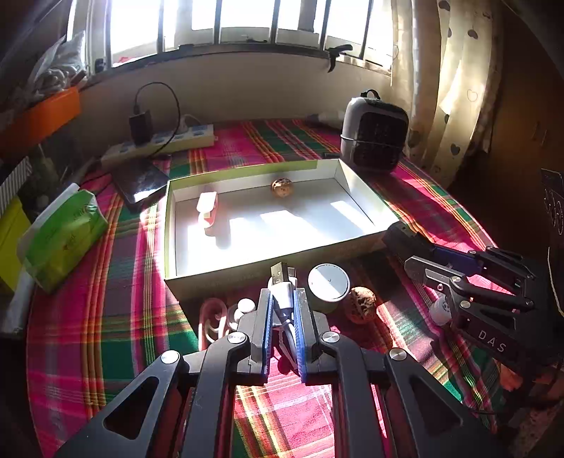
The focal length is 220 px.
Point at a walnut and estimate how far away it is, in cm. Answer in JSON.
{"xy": [282, 186], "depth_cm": 26.1}
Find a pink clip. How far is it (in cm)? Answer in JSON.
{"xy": [207, 208], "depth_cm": 22.2}
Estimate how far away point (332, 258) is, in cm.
20.4
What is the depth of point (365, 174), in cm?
35.5
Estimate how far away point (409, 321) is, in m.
0.176
